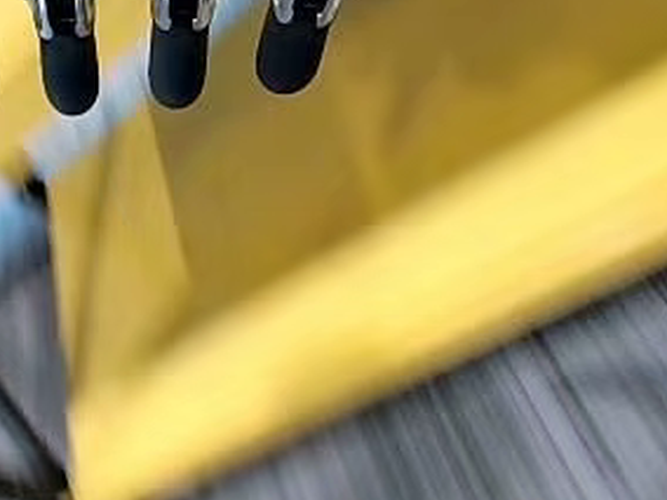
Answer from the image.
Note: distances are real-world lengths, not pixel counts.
How far is the point at column 76, row 332 from the point at column 534, row 43? Roughly 0.518 m.
Figure out whether the point at column 412, row 99 or the point at column 76, row 332 is nearer the camera. I'd say the point at column 412, row 99.
How far is the point at column 372, row 142 located from the point at column 85, row 1? Around 0.515 m.
Which is further into the scene, the point at column 85, row 1 or the point at column 372, row 142? The point at column 372, row 142 is farther.
The point at column 534, row 43 is less than 0.3 m from camera, true? Yes or no? No.
